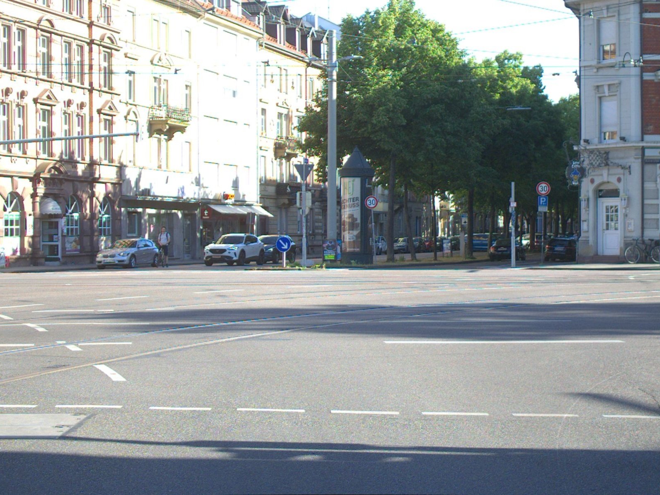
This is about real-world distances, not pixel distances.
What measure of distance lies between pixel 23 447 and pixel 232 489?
174cm

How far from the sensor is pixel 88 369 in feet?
44.8

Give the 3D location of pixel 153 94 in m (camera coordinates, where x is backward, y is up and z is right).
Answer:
(-79.16, 8.52, -9.87)

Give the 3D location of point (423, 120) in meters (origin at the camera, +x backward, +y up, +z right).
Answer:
(-70.35, 6.30, 4.67)

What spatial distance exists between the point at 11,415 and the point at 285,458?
102 inches

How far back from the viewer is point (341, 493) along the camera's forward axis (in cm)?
778

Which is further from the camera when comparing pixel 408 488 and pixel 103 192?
pixel 103 192

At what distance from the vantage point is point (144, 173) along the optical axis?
77741 millimetres

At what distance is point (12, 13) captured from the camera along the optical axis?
210ft

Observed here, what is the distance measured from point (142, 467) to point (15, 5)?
5933cm

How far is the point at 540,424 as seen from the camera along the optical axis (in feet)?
34.5

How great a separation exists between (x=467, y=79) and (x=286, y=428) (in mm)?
60053

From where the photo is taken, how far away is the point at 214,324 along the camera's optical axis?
1953 centimetres

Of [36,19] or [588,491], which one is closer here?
[588,491]

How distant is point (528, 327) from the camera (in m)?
19.2

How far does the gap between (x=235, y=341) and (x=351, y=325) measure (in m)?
2.87

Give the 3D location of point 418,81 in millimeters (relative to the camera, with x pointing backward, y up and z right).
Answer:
(-69560, 8138, 4384)

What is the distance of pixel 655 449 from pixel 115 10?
67.9 metres

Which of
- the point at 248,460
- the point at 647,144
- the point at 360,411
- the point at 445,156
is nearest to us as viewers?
the point at 248,460

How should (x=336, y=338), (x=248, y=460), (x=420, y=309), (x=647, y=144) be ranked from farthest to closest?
(x=647, y=144)
(x=420, y=309)
(x=336, y=338)
(x=248, y=460)

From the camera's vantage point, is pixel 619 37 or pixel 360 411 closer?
pixel 360 411

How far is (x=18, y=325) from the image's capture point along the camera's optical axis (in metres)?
19.2

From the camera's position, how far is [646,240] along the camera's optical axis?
57.5 m
